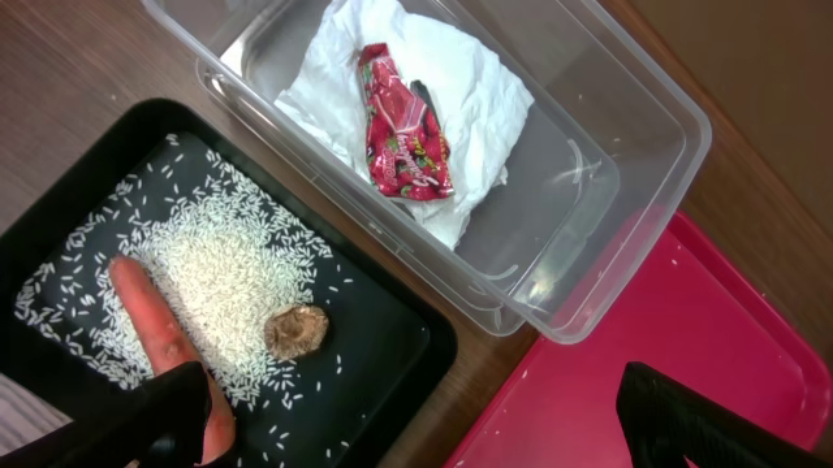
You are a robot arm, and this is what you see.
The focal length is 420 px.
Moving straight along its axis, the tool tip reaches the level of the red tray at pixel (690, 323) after 248 mm.
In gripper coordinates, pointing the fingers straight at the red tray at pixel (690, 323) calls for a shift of 258 mm to the right and 176 mm down.
